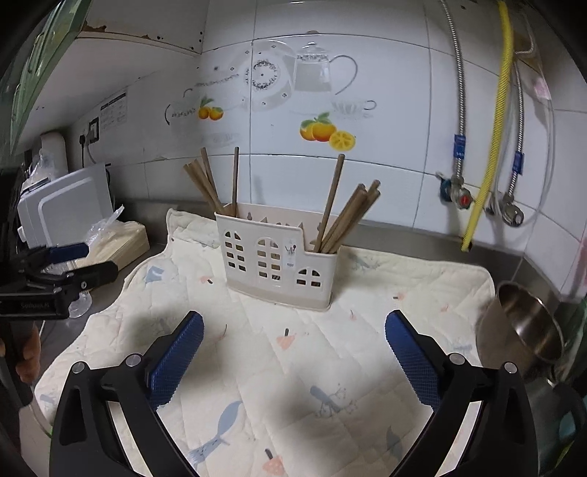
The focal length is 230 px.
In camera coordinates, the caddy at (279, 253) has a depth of 32 centimeters.
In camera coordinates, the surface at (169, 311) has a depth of 33 centimeters.
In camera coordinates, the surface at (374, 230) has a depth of 39 centimeters.
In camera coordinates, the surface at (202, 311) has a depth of 34 centimeters.
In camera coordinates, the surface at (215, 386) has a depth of 23 centimeters.
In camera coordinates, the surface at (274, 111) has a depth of 36 centimeters.
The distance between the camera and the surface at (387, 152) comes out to 34 centimeters.
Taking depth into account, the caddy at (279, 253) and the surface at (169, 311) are 21 centimeters apart.
